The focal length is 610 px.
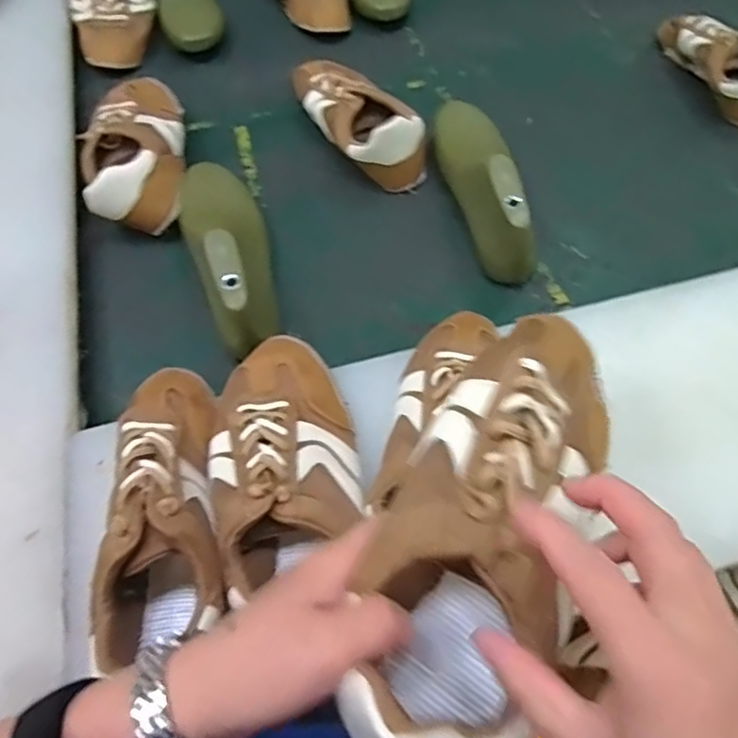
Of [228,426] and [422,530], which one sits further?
[228,426]

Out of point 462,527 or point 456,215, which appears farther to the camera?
point 456,215

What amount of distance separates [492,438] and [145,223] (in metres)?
0.513

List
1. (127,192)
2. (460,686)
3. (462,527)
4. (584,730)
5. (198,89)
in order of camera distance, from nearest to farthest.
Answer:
(584,730) < (462,527) < (460,686) < (127,192) < (198,89)

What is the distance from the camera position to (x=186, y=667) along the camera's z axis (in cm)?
24.5

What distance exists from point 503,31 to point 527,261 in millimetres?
449

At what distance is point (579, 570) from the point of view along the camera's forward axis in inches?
8.59

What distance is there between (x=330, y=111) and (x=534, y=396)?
21.09 inches

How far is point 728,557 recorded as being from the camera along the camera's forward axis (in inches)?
18.26

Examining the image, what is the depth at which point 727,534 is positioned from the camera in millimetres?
470

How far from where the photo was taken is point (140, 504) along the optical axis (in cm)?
40.8

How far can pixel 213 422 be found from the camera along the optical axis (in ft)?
1.586

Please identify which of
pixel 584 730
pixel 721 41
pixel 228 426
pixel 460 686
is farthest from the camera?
pixel 721 41

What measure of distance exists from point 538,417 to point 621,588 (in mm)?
104

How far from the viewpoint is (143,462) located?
0.438m

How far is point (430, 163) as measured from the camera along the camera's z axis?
0.731m

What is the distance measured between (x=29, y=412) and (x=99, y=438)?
0.235ft

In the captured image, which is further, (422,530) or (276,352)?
(276,352)

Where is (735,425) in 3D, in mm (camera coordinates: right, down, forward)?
(302, 46, 495)

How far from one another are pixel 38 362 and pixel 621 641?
541mm

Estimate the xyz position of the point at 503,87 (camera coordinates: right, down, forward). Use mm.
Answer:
(180, -377, 805)

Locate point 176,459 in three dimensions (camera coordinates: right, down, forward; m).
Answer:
(-0.139, 0.065, 0.455)

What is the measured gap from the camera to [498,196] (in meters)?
0.592
